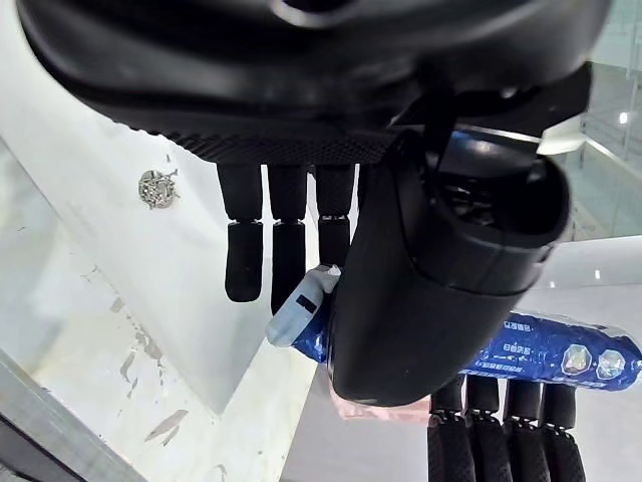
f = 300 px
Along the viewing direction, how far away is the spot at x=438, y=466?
That's 5.3 in.

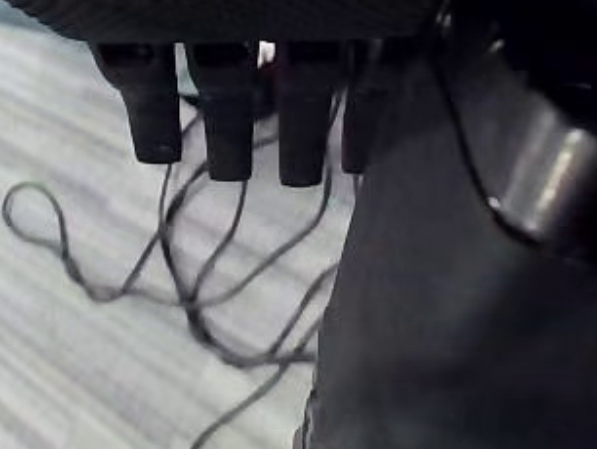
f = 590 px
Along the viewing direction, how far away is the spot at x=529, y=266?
That's 2.1 in.

